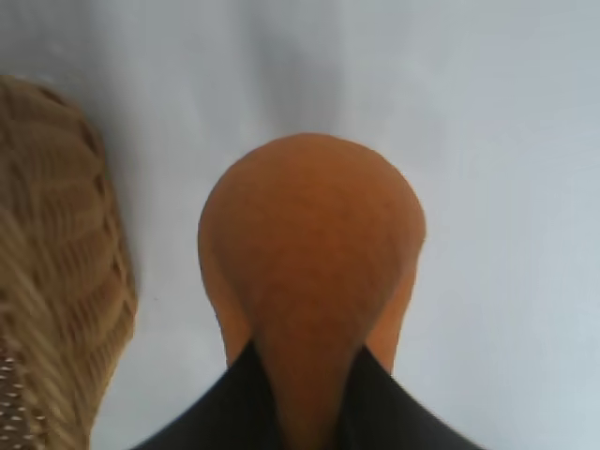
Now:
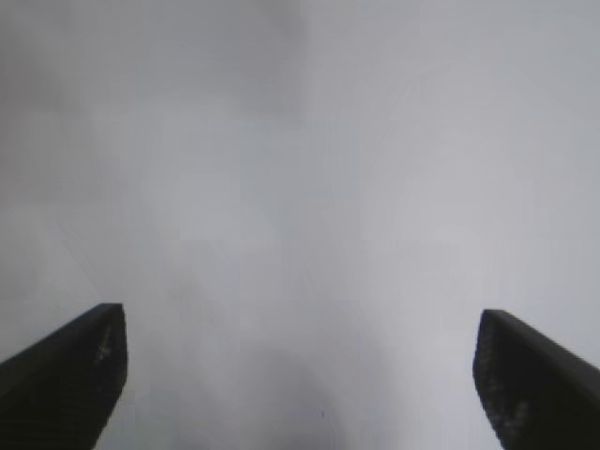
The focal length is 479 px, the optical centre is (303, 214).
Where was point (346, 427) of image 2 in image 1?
out of view
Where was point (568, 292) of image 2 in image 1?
out of view
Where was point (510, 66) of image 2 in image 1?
out of view
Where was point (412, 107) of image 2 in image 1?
out of view
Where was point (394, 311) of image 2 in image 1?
out of view
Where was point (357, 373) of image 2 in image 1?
out of view
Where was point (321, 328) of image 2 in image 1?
out of view
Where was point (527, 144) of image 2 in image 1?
out of view
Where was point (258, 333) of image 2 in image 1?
out of view
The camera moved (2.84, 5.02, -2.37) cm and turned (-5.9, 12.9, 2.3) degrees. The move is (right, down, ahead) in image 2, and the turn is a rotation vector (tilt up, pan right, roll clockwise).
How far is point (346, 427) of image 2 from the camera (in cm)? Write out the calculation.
In image 1: out of view, so can't triangulate
Depth by eye ≈ 32.2 cm
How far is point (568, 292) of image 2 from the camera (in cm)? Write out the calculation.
In image 1: out of view, so can't triangulate
Depth by eye ≈ 28.4 cm
